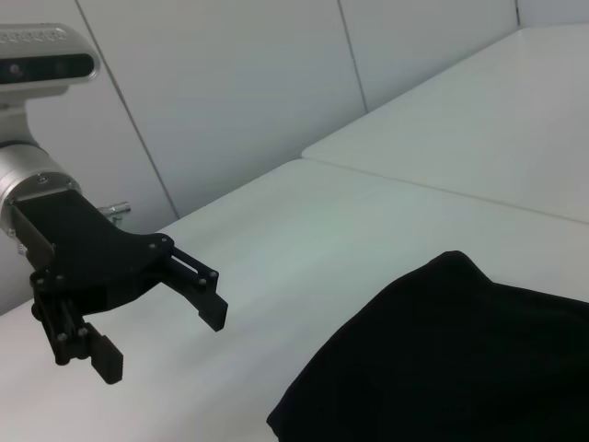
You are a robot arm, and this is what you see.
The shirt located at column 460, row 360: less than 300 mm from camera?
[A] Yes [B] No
B
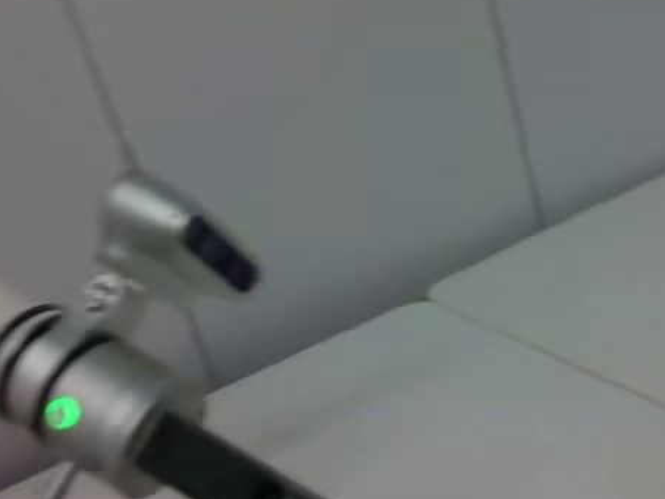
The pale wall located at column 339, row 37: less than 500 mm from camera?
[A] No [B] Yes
A
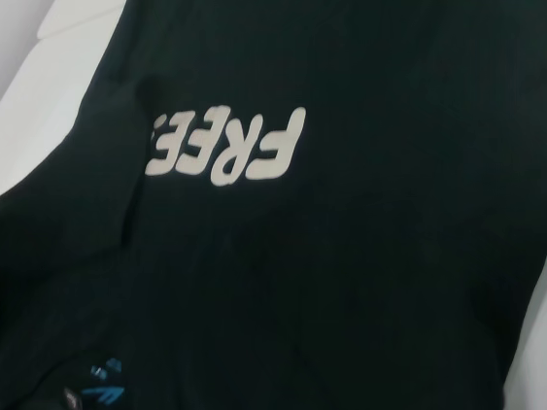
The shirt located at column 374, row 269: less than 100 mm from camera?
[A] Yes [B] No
B
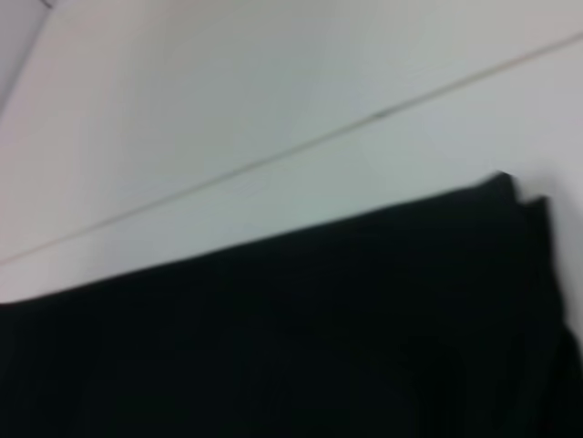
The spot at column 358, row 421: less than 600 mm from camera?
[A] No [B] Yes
B
